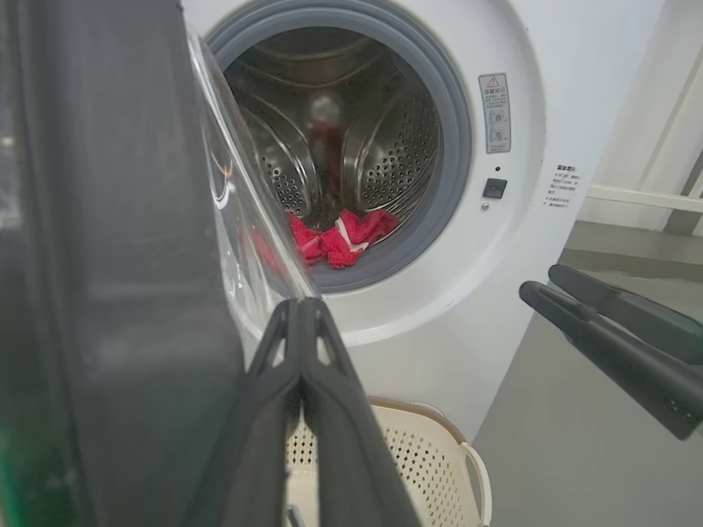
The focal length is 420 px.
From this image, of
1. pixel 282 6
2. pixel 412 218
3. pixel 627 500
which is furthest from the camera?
pixel 627 500

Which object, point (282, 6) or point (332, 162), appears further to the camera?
point (332, 162)

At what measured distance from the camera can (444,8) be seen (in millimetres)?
372

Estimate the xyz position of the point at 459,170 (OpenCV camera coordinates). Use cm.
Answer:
(11.4, -10.0, 45.4)

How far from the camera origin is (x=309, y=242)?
1.816 feet

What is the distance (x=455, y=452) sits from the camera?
568 mm

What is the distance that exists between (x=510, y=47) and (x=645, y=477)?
702 millimetres

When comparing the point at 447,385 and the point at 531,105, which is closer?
the point at 531,105

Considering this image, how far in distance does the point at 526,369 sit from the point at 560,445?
0.177 m

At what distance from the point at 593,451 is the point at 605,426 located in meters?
0.076

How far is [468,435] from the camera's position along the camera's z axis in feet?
2.128

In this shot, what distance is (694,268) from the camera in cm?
135.3

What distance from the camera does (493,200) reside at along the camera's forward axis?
18.72 inches

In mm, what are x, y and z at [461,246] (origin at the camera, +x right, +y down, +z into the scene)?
(128, -20, 505)

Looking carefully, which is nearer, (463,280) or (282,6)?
(282,6)

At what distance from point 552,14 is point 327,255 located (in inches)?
13.74

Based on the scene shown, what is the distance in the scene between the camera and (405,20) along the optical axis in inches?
14.81

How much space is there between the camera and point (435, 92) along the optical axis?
1.350ft

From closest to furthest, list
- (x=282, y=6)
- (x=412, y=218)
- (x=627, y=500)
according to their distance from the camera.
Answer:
(x=282, y=6), (x=412, y=218), (x=627, y=500)

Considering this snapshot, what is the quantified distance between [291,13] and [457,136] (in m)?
0.203

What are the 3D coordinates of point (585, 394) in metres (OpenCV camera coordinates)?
(0.449, 0.252, 0.859)

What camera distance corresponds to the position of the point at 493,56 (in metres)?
0.397

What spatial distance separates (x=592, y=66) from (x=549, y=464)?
0.599m
